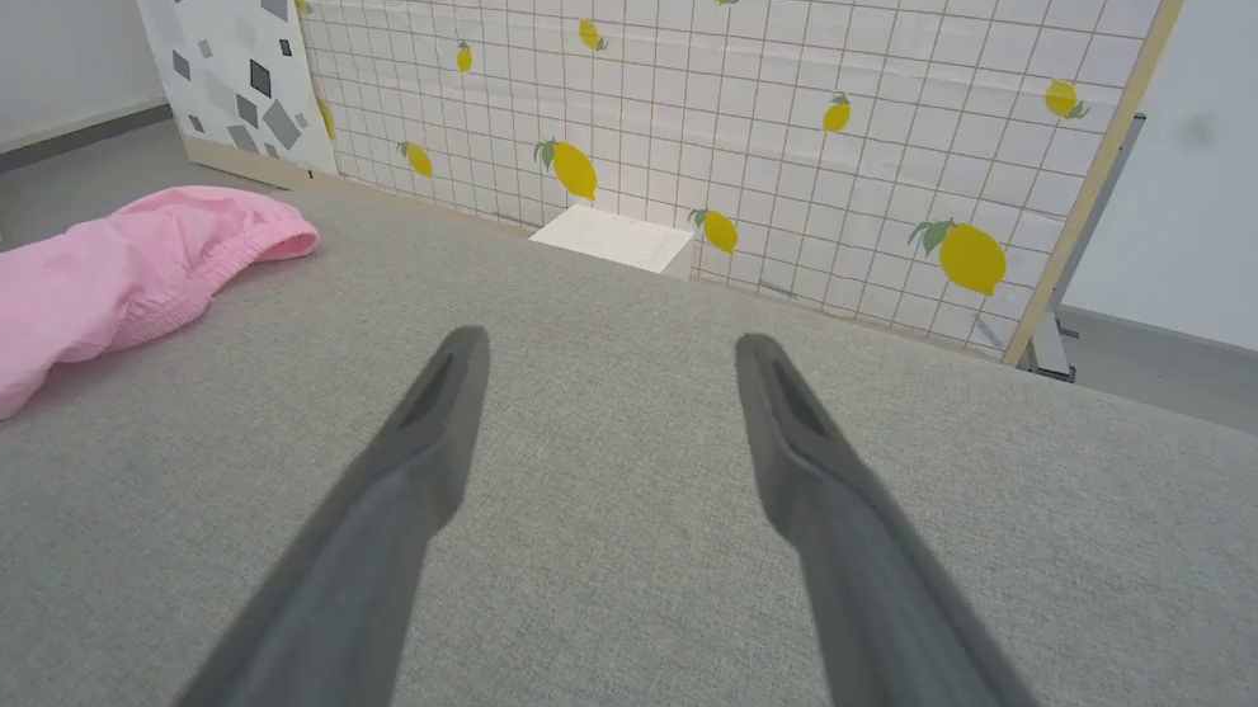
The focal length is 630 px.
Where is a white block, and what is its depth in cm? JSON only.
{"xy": [608, 236], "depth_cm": 91.4}
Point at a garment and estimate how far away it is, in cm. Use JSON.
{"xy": [95, 290], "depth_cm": 33.7}
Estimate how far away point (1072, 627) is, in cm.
22.7
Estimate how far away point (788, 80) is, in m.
0.748
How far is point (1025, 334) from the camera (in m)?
0.749
